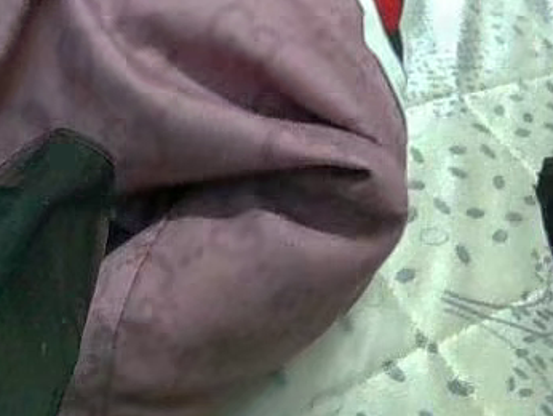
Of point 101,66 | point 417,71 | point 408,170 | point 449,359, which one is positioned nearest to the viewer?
point 101,66

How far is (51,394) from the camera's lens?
0.081 metres

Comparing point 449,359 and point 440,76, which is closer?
point 449,359

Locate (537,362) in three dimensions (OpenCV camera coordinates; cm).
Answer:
(8.7, 5.1, 22.3)

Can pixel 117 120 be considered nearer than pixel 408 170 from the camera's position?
Yes

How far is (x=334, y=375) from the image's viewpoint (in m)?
0.200

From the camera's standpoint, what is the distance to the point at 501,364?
0.717 feet

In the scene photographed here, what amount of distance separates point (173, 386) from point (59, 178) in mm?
85

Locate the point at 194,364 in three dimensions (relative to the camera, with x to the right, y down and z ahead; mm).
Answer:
(-19, 35, 155)

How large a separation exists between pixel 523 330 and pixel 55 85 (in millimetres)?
173

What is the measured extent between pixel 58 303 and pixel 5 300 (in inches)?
0.59

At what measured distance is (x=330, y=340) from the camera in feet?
0.677

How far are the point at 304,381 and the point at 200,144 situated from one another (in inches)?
3.37

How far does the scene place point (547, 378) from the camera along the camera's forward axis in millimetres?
220

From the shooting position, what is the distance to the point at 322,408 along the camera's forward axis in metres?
0.193

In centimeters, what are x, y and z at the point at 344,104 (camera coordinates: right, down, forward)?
(1.7, -2.6, 16.1)

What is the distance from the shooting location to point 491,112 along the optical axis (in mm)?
304

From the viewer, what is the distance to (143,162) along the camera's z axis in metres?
0.150

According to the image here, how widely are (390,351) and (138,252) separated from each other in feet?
0.307

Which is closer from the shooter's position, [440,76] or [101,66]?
[101,66]

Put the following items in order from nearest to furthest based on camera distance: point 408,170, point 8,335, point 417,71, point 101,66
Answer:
point 8,335 < point 101,66 < point 408,170 < point 417,71

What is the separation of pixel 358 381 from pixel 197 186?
82 mm

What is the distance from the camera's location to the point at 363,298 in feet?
0.721
